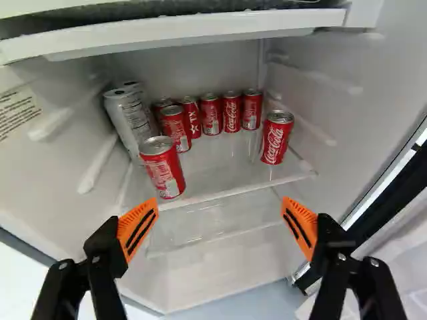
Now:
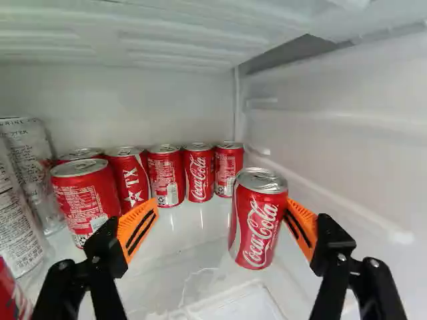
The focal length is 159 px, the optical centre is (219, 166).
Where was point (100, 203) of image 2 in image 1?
[183, 129]
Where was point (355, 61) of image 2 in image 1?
[327, 41]
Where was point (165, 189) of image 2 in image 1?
[211, 124]
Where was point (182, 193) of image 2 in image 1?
[221, 126]
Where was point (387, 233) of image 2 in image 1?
[326, 141]
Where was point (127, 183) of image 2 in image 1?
[191, 120]
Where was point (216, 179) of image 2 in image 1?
[243, 117]
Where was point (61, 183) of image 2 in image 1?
[167, 118]
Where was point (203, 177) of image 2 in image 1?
[234, 116]
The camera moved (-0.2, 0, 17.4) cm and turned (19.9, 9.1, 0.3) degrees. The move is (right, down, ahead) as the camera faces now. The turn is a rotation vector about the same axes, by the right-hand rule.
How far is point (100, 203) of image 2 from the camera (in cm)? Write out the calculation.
In image 1: (183, 129)
Lens distortion: small
With the camera's turn undone = (183, 129) rotated by (-19.9, -9.1, -0.3) degrees = (156, 185)
Disparity in x = 156 − 100 = 56 px
Pixels from centre = 156 − 219 = -63 px
Depth = (focal length × move right − pixels from centre × move ahead) / disparity = (159 × (-0.2) − (-63) × 17.4) / 56 = (-31.8 − (-1096.2)) / 56 = 1064.4 / 56 = 19.0 cm
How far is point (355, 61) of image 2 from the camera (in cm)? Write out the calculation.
In image 1: (327, 41)
Lens distortion: small
With the camera's turn undone = (327, 41) rotated by (-19.9, -9.1, -0.3) degrees = (279, 119)
Disparity in x = 279 − 355 = -76 px
Pixels from centre = 279 − 219 = 60 px
Depth = (focal length × move right − pixels from centre × move ahead) / disparity = (159 × (-0.2) − 60 × 17.4) / (-76) = (-31.8 − 1044) / (-76) = -1075.8 / (-76) = 14.2 cm
